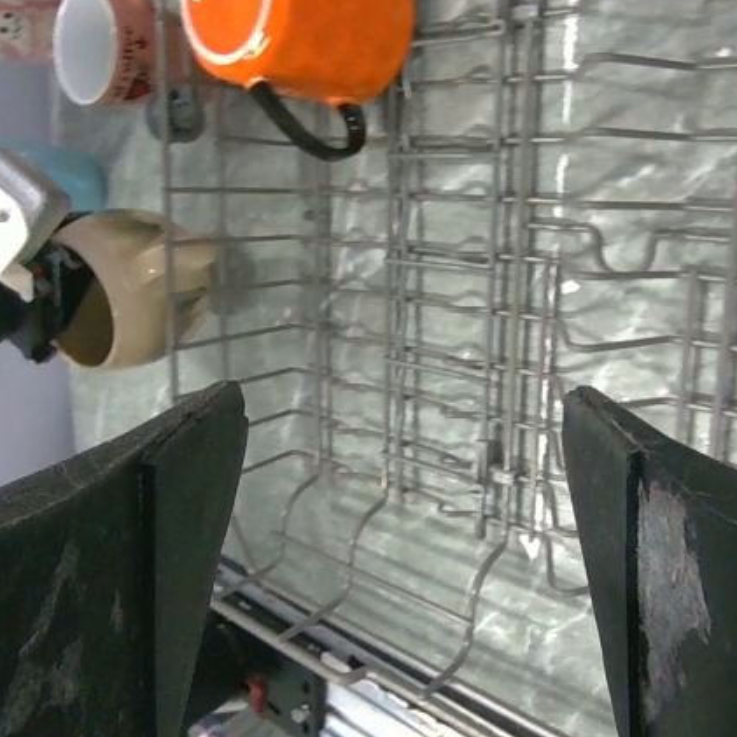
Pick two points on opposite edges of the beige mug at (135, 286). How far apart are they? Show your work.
Actual size ~ 9.6 cm
Edge pixels: (135, 210), (135, 364)
Size in pixels = 364 - 210 = 154 px
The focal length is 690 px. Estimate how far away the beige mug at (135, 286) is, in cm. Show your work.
Distance from the camera = focal length * actual size / size in pixels = 690 * 9.6 / 154 = 43.0 cm
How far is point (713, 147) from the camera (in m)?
0.29
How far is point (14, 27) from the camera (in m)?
0.44
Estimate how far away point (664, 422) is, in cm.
31.8
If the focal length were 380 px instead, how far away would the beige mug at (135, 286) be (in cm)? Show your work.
Distance from the camera = focal length * actual size / size in pixels = 380 * 9.6 / 154 = 23.7 cm
